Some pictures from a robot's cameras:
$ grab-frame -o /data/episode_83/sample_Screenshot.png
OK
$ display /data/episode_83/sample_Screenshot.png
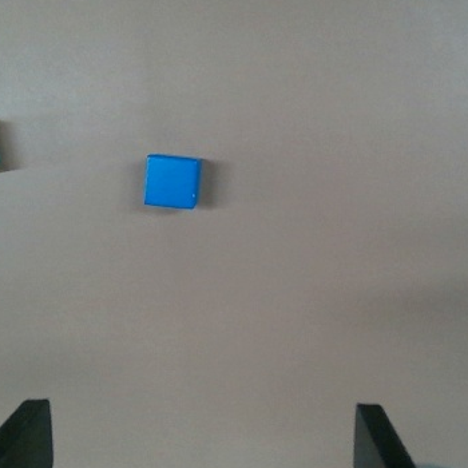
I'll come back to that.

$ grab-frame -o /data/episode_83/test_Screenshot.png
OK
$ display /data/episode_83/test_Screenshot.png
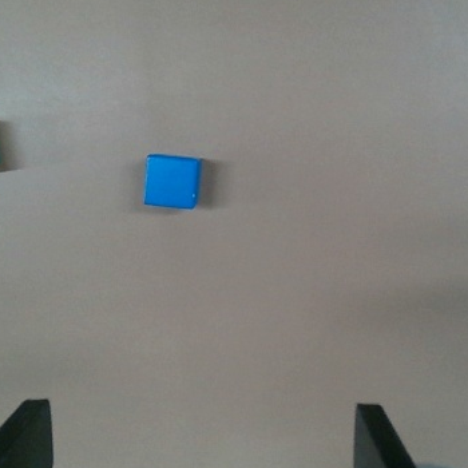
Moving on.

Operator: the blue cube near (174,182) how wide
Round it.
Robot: Approximately 2 inches.
